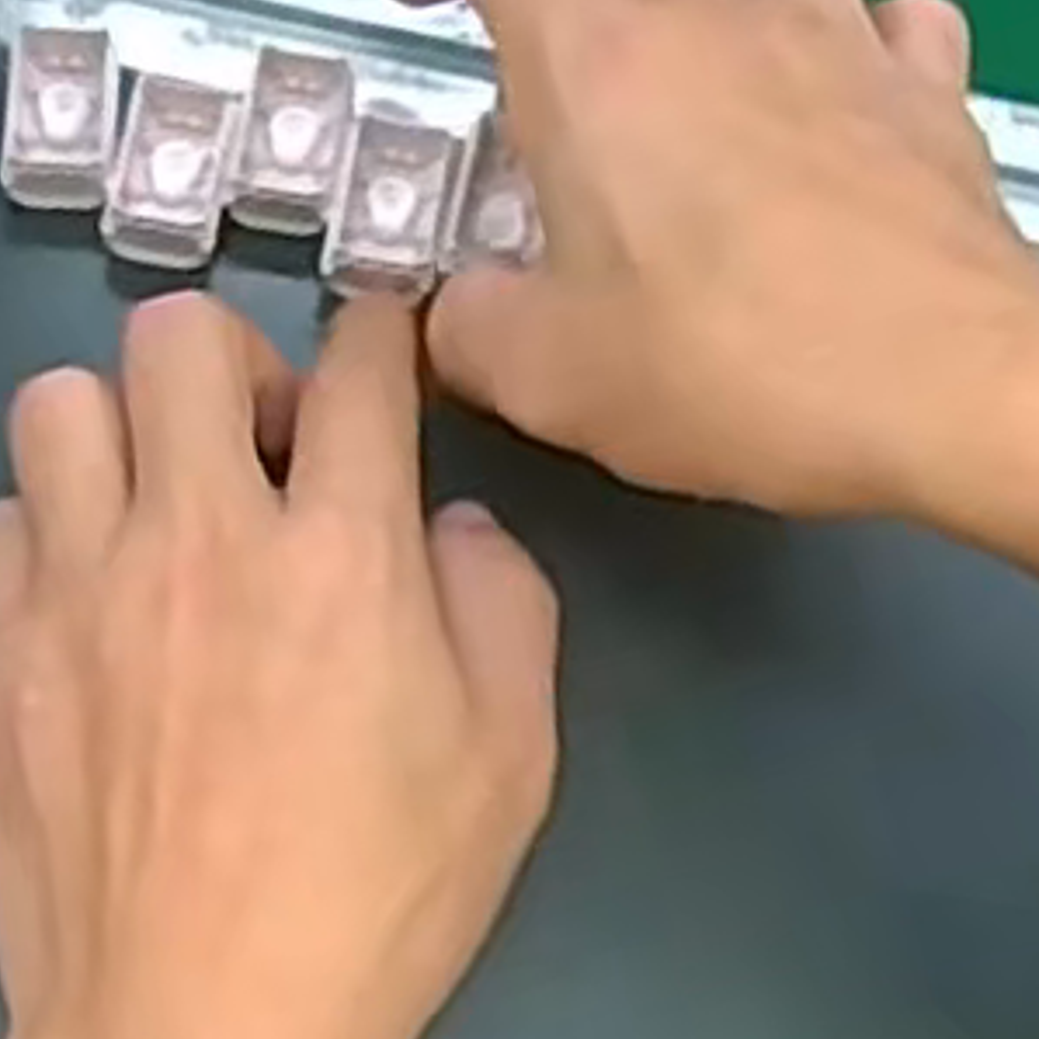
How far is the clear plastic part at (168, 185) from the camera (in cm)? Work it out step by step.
Endpoints: (191, 80), (150, 269)
Real span: about 3.8 cm
Apparent span = sqrt((191 - 150)^2 + (269 - 80)^2) = 193 px
Focal length: about 2160 px
Depth = focal length * real span / apparent span = 2160 * 3.8 / 193 = 42.5 cm
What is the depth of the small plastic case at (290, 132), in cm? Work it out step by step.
Endpoints: (311, 51), (275, 236)
Real span: about 3.7 cm
Apparent span = sqrt((311 - 275)^2 + (236 - 51)^2) = 188 px
Depth = focal length * real span / apparent span = 2160 * 3.7 / 188 = 42.5 cm
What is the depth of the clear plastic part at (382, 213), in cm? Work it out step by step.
Endpoints: (390, 108), (350, 294)
Real span: about 3.7 cm
Apparent span = sqrt((390 - 350)^2 + (294 - 108)^2) = 190 px
Depth = focal length * real span / apparent span = 2160 * 3.7 / 190 = 42.1 cm
